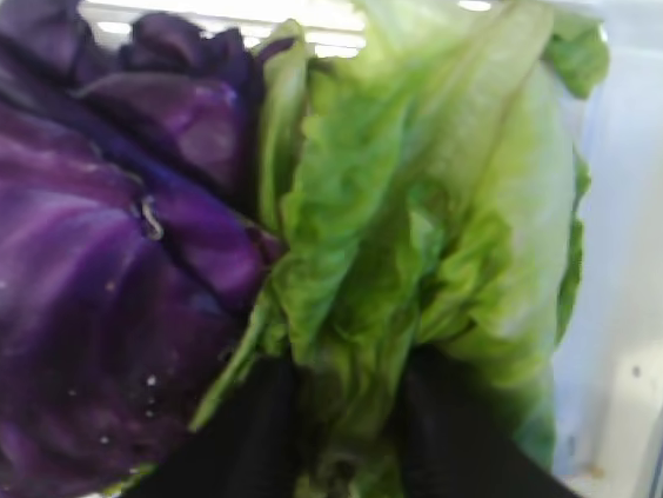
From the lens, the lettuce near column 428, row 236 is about 4 inches away.
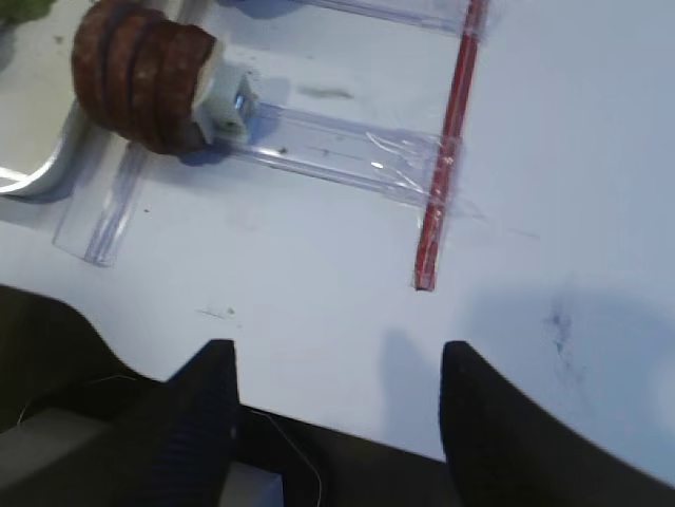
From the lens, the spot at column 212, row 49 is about 10 inches away.
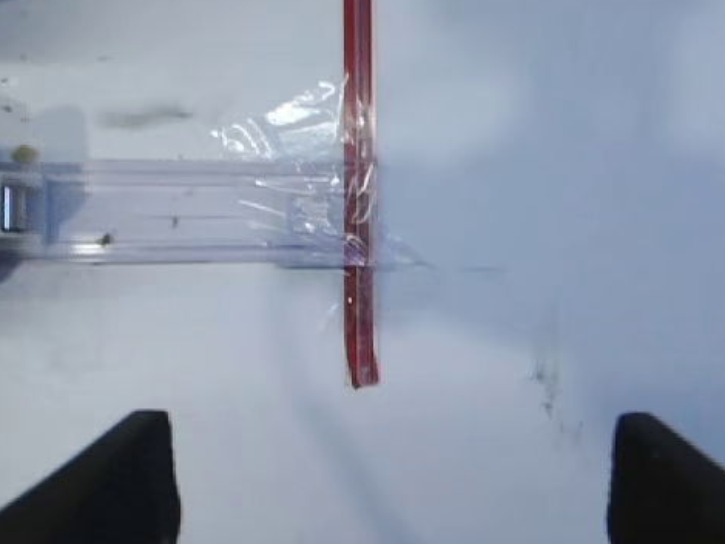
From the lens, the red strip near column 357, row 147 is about 11 inches away.
